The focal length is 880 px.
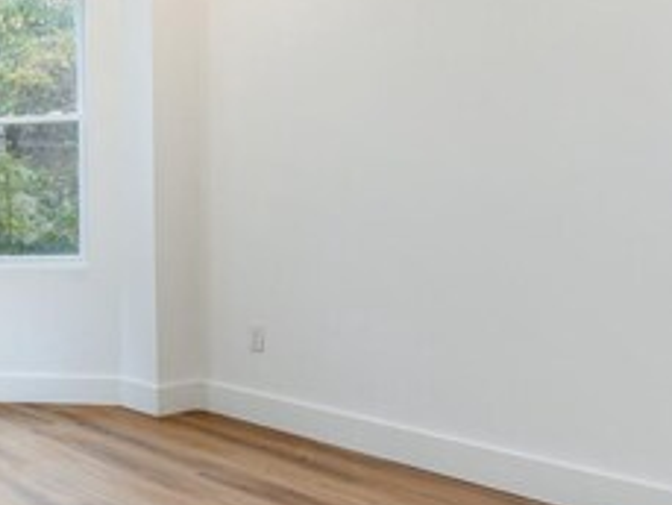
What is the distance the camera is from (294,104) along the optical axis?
3.82m

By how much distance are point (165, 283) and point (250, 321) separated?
443 millimetres

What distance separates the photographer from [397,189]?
3482 mm

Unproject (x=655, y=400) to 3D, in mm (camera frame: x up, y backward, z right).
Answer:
(-425, -2881, 877)

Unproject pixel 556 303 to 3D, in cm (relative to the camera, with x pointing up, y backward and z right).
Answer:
(-16, -307, 66)

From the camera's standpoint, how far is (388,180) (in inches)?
138

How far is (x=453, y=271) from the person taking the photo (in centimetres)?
333

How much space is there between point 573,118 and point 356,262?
1001 millimetres

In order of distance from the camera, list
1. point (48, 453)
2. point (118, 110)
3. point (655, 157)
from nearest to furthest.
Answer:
point (655, 157), point (48, 453), point (118, 110)

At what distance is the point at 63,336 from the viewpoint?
4238 millimetres

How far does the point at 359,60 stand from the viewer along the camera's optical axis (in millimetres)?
3584

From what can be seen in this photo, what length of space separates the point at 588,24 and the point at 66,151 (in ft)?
8.13

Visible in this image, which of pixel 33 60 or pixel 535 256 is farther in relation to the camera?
pixel 33 60

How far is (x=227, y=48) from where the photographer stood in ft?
13.5

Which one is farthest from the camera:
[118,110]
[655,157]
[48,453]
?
[118,110]

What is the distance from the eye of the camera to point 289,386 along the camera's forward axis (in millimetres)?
3900

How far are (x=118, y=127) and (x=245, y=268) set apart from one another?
3.10 ft

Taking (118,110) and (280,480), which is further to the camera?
(118,110)

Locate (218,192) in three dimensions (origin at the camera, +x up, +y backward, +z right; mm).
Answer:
(286, -4174, -565)

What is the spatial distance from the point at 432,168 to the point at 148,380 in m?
1.69

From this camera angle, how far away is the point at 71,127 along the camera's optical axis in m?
4.28

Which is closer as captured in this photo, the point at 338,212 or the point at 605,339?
the point at 605,339

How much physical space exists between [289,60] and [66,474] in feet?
6.43
